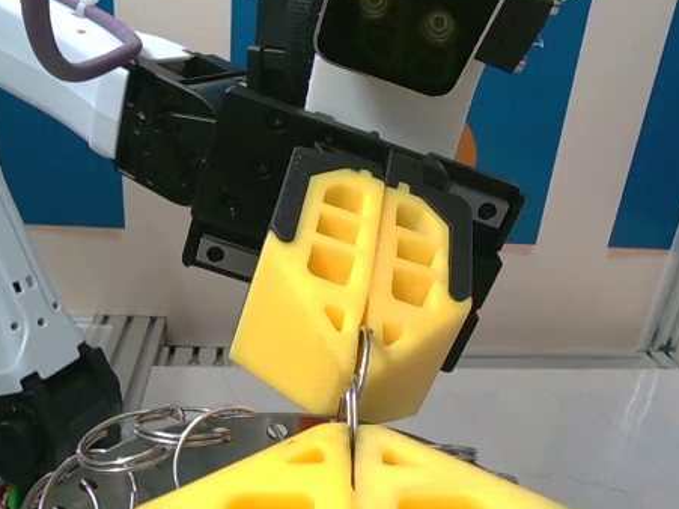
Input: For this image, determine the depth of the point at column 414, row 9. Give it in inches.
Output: roughly 5.9 inches
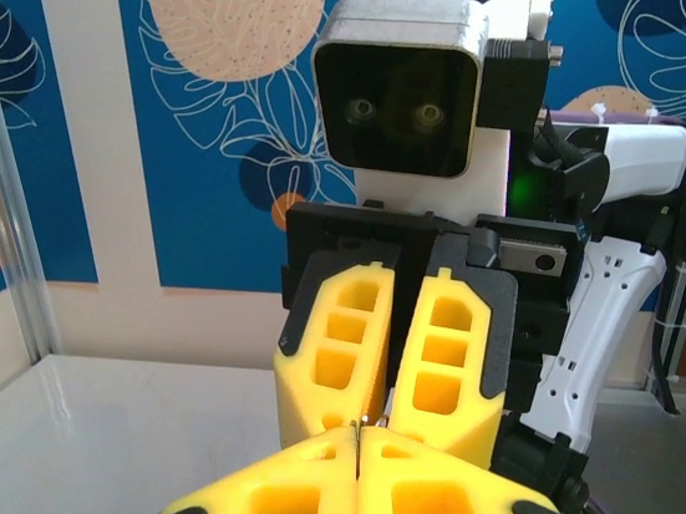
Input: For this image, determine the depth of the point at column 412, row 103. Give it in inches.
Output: roughly 5.0 inches
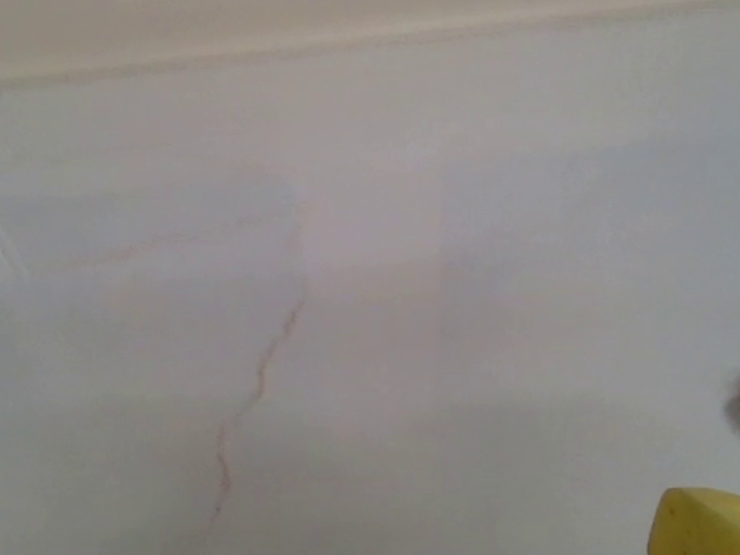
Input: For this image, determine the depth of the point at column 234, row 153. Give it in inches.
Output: roughly 13.8 inches
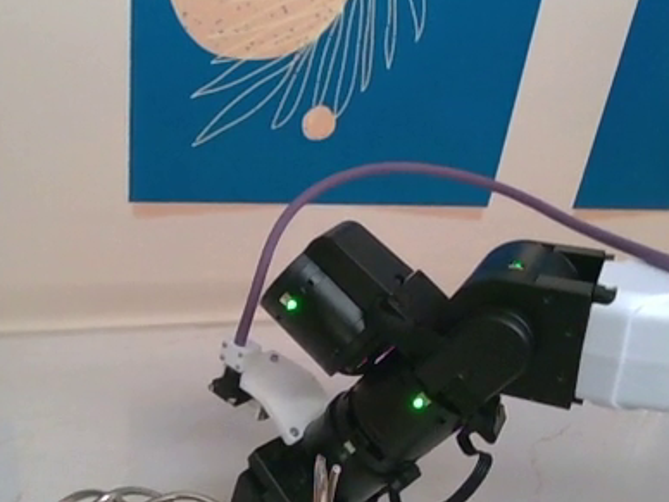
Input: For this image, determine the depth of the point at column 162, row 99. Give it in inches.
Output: roughly 25.5 inches
